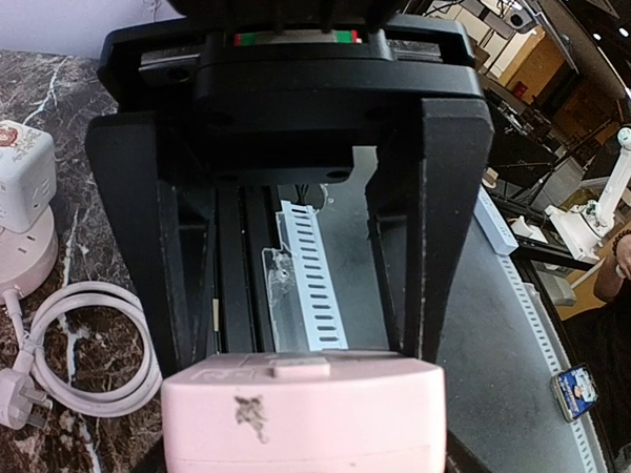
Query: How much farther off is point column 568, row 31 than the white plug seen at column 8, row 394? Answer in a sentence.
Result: Depth-wise, point column 568, row 31 exceeds the white plug seen at column 8, row 394 by 376.7 centimetres.
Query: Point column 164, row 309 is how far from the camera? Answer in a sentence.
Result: Point column 164, row 309 lies at roughly 8.0 centimetres from the camera.
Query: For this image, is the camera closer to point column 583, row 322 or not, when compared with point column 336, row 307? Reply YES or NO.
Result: NO
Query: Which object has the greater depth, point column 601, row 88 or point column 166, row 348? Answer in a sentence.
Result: Of point column 601, row 88 and point column 166, row 348, the more distant from the viewpoint is point column 601, row 88.
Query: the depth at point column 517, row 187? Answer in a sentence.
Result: The camera sees point column 517, row 187 at a depth of 319.6 centimetres.
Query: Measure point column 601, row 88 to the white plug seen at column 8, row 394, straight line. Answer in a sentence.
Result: Point column 601, row 88 and the white plug seen at column 8, row 394 are 592.8 centimetres apart.
